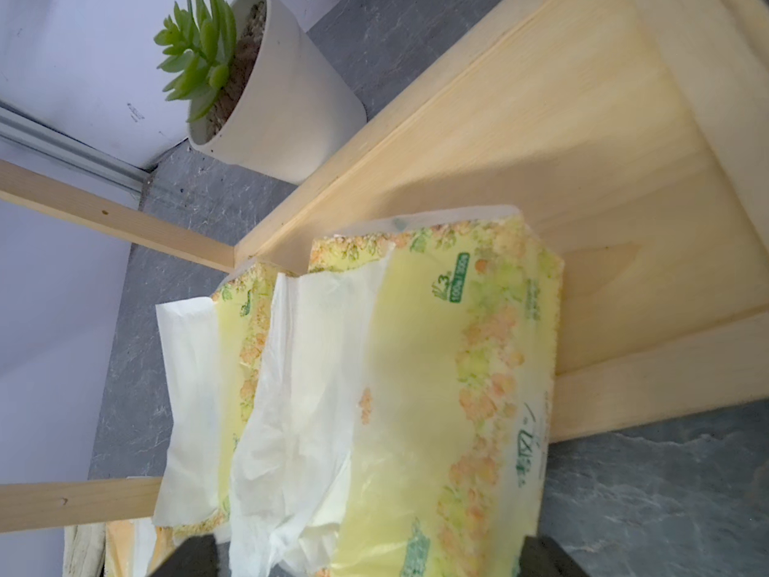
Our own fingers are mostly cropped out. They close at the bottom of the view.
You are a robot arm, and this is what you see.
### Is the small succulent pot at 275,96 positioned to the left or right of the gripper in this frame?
Left

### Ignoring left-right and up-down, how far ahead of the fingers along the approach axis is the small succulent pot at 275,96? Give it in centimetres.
Approx. 19.3 centimeters

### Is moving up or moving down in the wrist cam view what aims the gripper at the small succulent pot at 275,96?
Up

